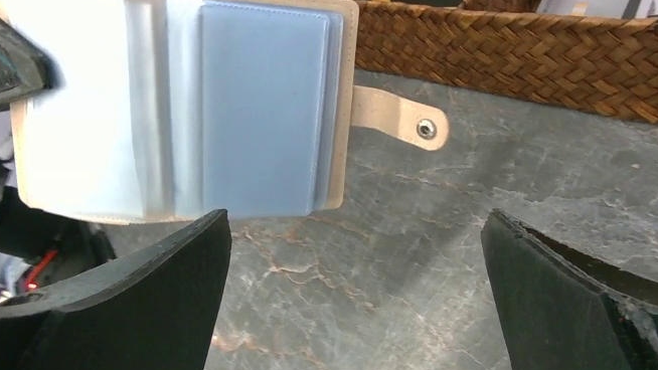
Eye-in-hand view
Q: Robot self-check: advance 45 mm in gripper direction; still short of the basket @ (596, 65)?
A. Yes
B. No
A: A
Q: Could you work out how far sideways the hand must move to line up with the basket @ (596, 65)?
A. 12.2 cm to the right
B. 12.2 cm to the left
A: A
